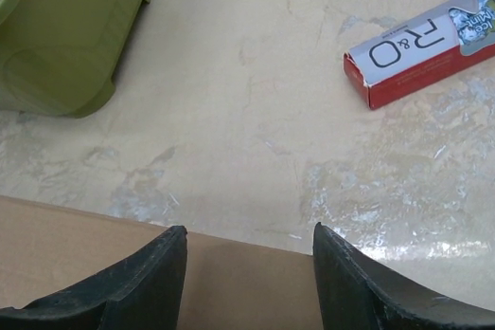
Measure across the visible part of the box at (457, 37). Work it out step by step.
Actual size ≈ 6.2 cm
Opposite edges: (441, 4), (471, 66)
Apparent size = √((471 - 441)² + (66 - 4)²) = 69 px
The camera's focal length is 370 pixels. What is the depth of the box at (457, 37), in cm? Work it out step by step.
Distance from the camera = focal length · actual size / apparent size = 370 · 6.2 / 69 = 33.2 cm
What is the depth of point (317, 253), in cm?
13.9
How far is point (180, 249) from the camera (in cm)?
13.6
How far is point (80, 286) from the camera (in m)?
0.09
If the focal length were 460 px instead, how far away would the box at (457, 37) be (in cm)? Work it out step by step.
Distance from the camera = focal length · actual size / apparent size = 460 · 6.2 / 69 = 41.3 cm
